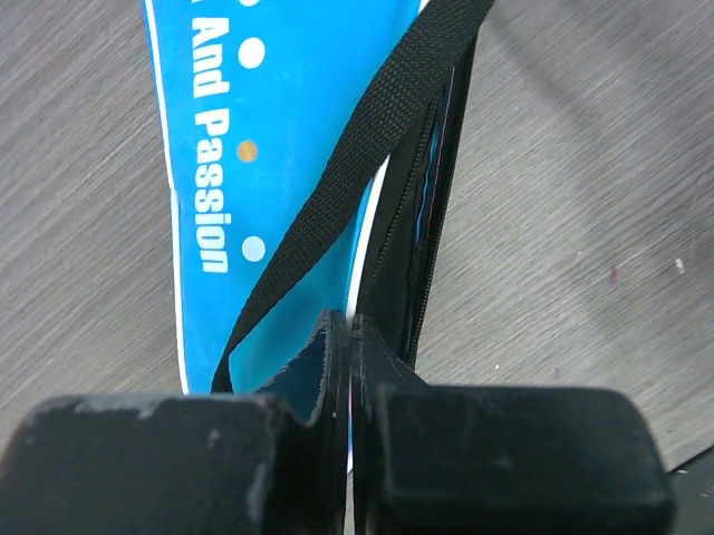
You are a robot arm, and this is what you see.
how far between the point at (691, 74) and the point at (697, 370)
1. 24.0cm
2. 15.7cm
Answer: 2
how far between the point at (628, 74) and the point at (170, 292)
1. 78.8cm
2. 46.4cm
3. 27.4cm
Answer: 3
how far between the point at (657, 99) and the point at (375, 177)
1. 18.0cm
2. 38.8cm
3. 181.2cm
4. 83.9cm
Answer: 1
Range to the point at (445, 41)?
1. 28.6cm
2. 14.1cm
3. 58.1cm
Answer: 2
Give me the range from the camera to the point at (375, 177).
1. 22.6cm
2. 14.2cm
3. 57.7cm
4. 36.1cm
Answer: 2
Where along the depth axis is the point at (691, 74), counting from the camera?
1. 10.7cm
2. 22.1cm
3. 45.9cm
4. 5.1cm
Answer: 2
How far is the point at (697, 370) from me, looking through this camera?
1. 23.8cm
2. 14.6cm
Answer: 1
